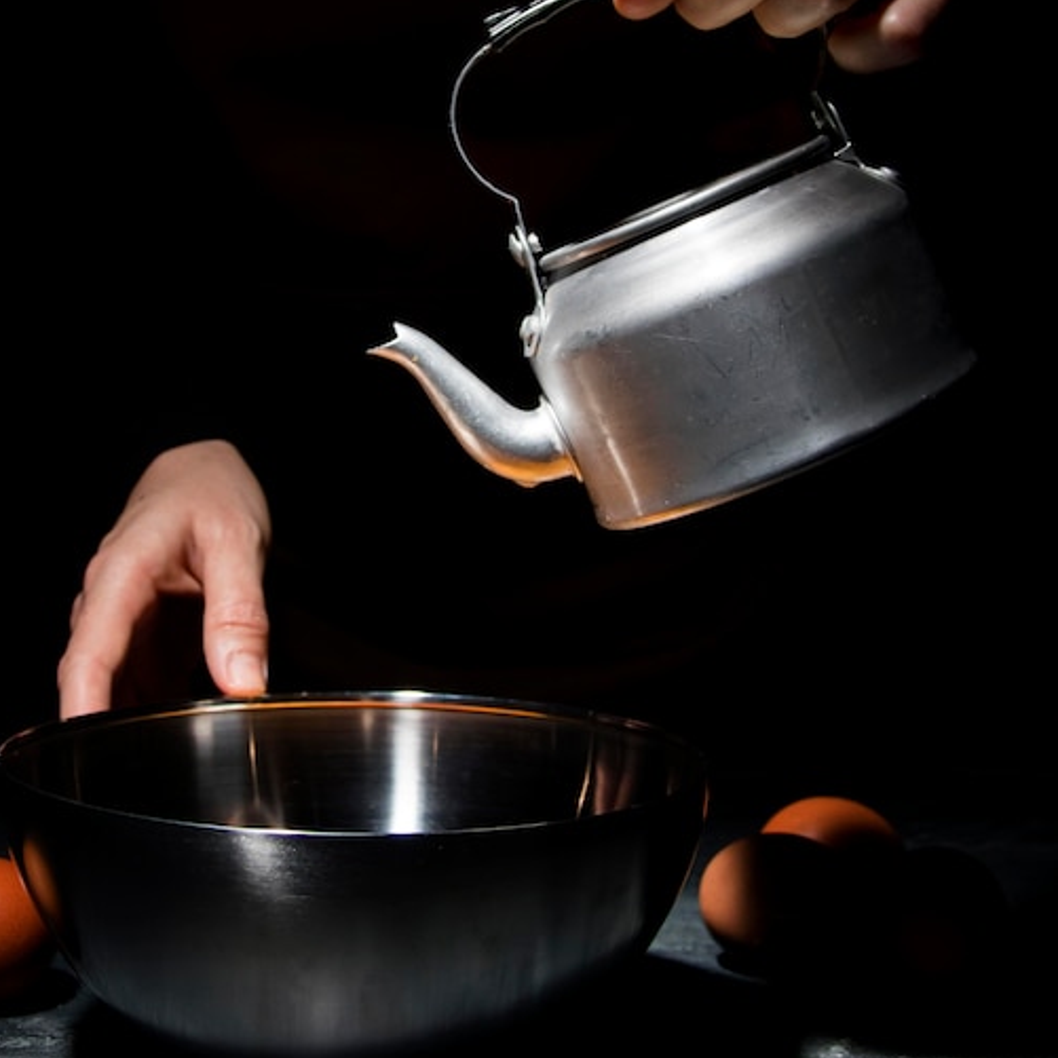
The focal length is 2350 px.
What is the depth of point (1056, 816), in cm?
103.3
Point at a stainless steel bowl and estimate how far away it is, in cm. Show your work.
Position in the image: (347, 862)
Endpoints: (24, 868), (695, 849)
Span in pixels = √((695 − 24)² + (868 − 849)²) = 671 px
Real span ≈ 19.8 cm
Depth = focal length × real span / span in pixels = 2350 × 19.8 / 671 = 69.3 cm
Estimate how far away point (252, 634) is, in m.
0.91
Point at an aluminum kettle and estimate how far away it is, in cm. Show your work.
Position in the image: (708, 328)
Endpoints: (433, 404), (928, 260)
Span in pixels = √((928 − 433)² + (404 − 260)²) = 516 px
Real span ≈ 16.1 cm
Depth = focal length × real span / span in pixels = 2350 × 16.1 / 516 = 73.3 cm
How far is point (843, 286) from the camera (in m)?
0.73
